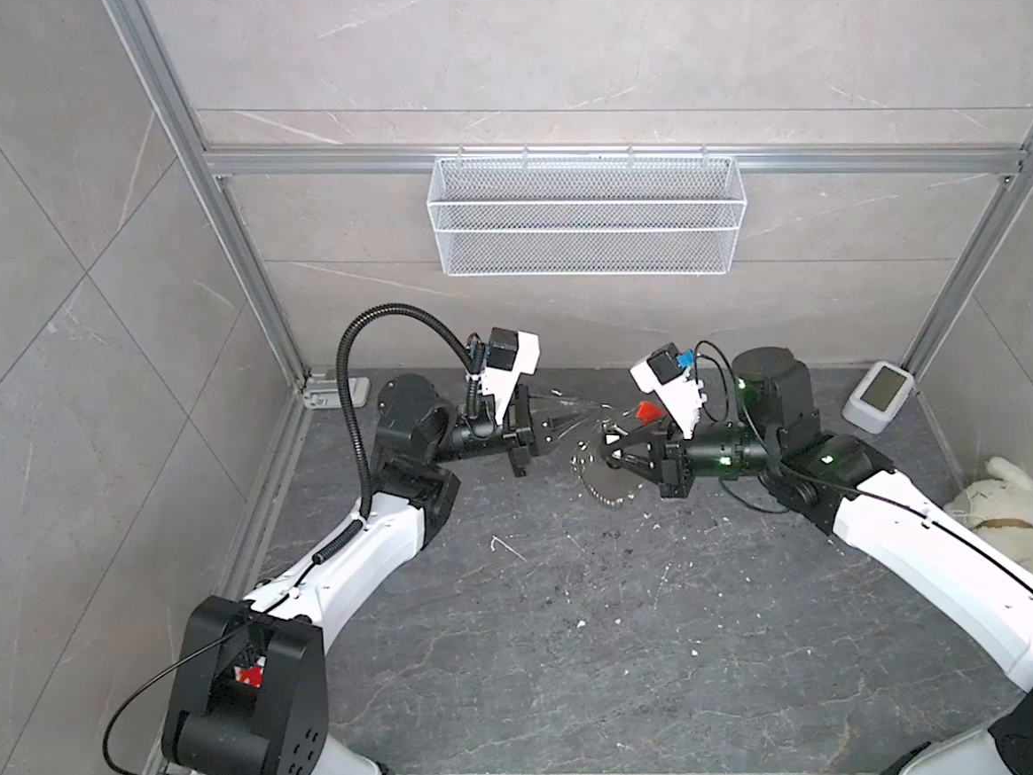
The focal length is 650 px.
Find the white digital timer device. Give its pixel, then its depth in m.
(872, 406), 1.124 m
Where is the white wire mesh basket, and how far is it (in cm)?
(483, 223), 96.3 cm
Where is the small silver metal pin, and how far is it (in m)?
(495, 538), 1.002 m
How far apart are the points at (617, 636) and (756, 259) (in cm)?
65.0
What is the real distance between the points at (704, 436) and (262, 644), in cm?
42.8
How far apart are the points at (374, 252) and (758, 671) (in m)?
0.877
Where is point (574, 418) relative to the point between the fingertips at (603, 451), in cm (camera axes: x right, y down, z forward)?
-3.3, -3.7, -2.5
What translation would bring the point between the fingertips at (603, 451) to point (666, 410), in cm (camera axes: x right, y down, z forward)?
6.0, -4.4, -7.2
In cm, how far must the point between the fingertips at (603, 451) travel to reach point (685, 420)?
11.1
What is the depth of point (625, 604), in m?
0.932
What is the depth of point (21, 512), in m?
0.656
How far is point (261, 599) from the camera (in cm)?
47.4
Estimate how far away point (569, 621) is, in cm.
91.8
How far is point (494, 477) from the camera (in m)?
1.081
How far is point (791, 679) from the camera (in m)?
0.869
